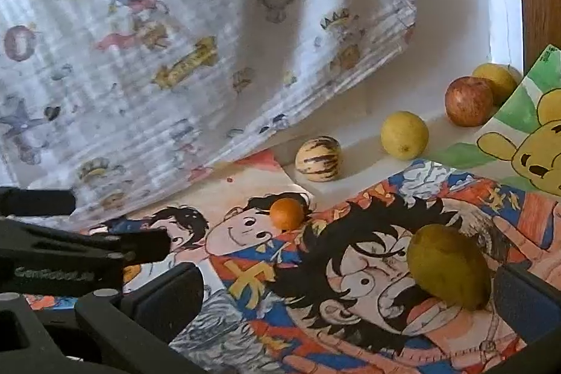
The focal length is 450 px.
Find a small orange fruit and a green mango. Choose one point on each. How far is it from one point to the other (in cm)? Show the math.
Small orange fruit: pixel (287, 213), depth: about 44.0 cm
Green mango: pixel (449, 268), depth: about 31.3 cm
Offset in the image plane: about 13.4 cm
Depth offset = 44.0 - 31.3 = 12.7 cm
Distance = sqrt(offset in the image plane^2 + depth offset^2) = sqrt(13.4^2 + 12.7^2) = 18.5 cm
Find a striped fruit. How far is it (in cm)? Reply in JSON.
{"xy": [319, 159], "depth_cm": 48.9}
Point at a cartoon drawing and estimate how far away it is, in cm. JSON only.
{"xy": [554, 225], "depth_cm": 35.2}
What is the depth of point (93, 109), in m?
0.394
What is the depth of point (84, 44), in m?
0.367
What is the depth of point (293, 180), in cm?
53.0
